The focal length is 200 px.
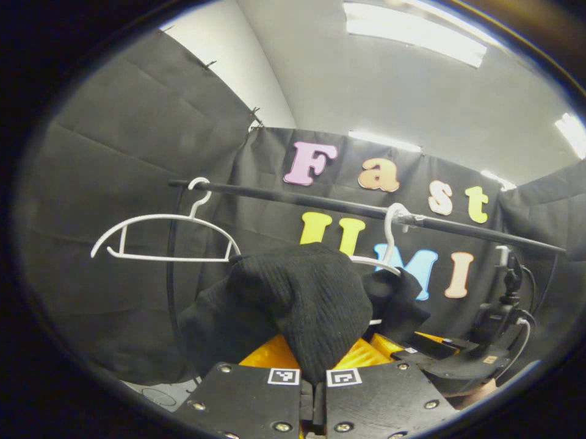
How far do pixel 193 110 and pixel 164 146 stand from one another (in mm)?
337

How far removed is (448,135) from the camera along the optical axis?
188.3 cm

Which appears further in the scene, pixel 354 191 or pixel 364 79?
pixel 364 79

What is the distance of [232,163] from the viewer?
4.419ft

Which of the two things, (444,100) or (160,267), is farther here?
(444,100)

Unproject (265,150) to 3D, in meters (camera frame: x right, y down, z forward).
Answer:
(-0.215, -0.581, 1.355)

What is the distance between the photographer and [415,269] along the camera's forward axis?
0.854 m

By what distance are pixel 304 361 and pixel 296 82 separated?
3.225 metres

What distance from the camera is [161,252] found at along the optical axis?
83.0 centimetres

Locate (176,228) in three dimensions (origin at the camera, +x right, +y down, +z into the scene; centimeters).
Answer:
(-30.9, 2.6, 45.0)

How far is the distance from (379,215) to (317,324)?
23.1 cm

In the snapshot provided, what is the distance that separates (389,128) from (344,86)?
3.433ft

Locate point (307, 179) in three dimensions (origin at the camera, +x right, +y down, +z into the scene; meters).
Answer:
(0.091, -0.286, 1.200)

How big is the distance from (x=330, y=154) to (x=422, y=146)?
235.5 cm

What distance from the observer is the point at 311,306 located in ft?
0.300

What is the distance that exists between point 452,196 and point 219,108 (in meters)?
1.690

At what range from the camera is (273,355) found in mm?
74

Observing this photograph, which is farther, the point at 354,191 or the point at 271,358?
the point at 354,191

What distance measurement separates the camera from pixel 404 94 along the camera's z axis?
5.509ft

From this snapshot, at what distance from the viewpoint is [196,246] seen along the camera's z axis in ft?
3.457

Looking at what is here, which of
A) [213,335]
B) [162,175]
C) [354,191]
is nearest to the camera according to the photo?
[213,335]

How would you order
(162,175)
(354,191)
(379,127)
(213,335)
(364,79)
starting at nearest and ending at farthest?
1. (213,335)
2. (162,175)
3. (354,191)
4. (364,79)
5. (379,127)

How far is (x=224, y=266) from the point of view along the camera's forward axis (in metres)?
1.067
